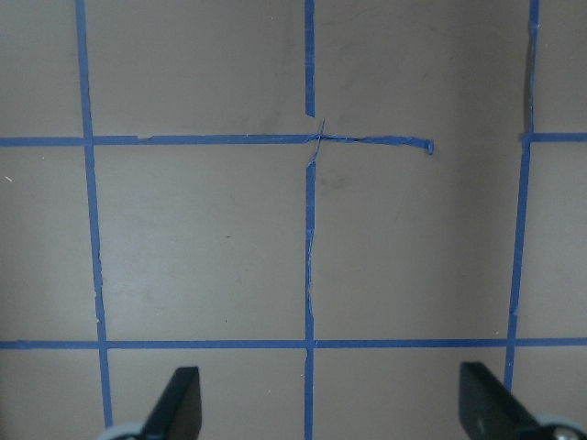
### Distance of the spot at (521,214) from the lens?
0.474 m

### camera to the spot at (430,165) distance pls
0.465 m

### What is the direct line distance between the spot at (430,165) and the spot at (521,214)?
0.117 m

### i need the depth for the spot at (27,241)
0.480 m

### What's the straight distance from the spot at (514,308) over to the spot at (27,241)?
0.562 m

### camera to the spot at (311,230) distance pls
0.477 m

